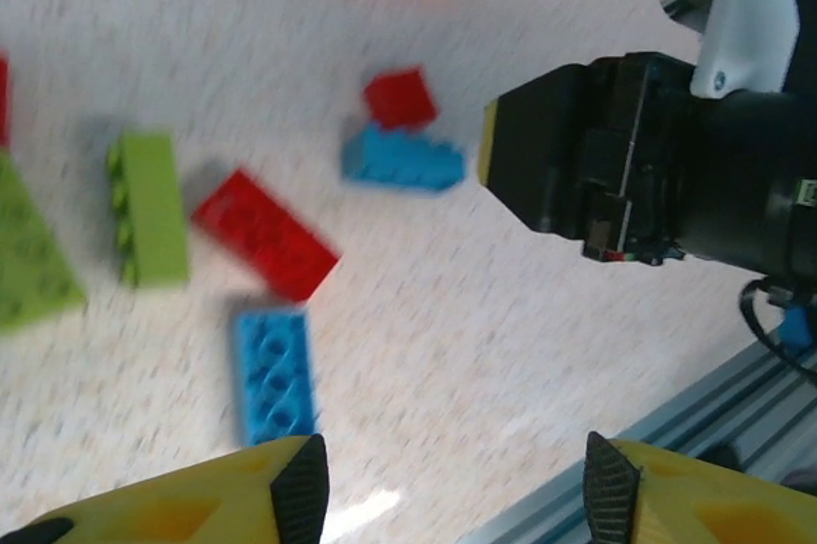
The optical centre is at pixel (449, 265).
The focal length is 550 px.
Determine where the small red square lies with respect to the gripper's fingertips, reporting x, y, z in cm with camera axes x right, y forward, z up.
(-2.8, 21.2, 12.8)

